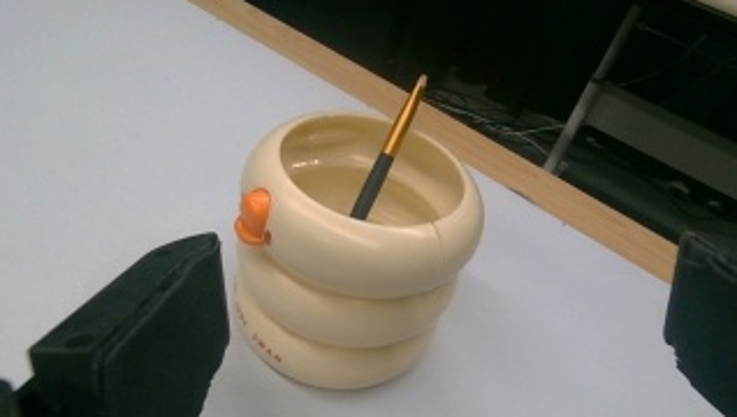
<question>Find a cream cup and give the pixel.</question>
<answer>(358, 253)</answer>
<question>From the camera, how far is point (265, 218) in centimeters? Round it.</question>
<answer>19 cm</answer>
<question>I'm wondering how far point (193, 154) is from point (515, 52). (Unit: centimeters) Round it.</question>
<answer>189 cm</answer>
